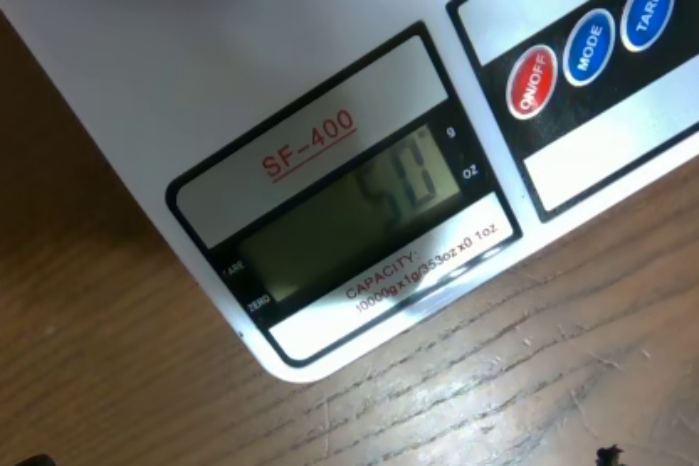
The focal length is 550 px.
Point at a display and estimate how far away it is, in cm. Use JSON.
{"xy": [331, 233], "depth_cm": 13.1}
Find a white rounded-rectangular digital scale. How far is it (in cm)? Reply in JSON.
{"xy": [360, 145], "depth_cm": 12.4}
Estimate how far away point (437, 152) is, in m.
0.127
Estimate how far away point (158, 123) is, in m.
0.118
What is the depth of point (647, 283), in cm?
15.9
